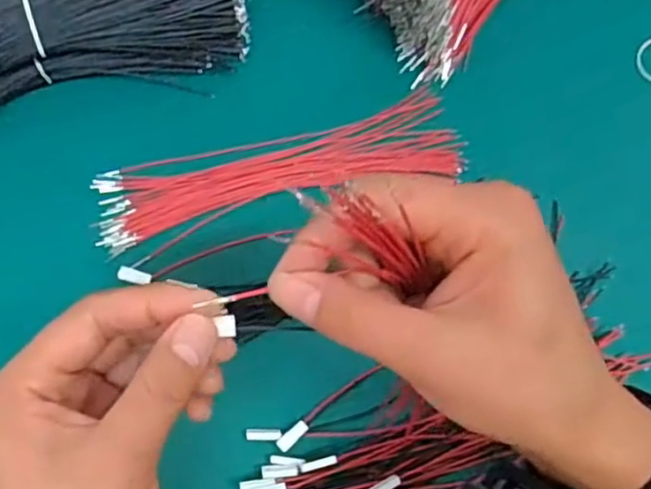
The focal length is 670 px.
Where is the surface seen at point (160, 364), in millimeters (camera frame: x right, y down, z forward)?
(-53, 39, 210)

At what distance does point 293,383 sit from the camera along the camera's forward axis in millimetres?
376

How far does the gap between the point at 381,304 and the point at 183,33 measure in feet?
0.869

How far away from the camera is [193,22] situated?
408 mm

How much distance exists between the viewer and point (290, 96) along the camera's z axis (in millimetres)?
462

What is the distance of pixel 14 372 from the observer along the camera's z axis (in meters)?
0.208

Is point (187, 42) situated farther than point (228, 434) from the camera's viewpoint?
Yes

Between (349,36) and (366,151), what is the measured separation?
0.259 ft

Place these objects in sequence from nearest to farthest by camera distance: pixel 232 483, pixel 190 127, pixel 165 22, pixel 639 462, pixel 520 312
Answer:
pixel 520 312 < pixel 639 462 < pixel 232 483 < pixel 165 22 < pixel 190 127

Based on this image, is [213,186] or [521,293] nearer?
[521,293]

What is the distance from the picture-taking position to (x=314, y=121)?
46.7 cm

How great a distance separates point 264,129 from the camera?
463mm

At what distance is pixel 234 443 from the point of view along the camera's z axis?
36.3cm

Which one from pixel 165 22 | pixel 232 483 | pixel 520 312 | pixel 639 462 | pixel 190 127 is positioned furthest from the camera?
pixel 190 127

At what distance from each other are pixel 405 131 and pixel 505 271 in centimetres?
24.5

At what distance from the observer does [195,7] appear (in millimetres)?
402

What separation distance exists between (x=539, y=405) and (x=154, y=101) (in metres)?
0.317

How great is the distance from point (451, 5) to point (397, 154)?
87 mm

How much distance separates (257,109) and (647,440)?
1.013 ft

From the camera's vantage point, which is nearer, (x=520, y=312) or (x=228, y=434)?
(x=520, y=312)

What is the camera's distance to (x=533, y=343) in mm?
212

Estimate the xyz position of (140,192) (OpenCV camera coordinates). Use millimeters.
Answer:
(-113, -31, 405)

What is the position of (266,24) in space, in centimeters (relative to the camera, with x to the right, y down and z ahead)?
(-4.0, -13.8, 45.0)
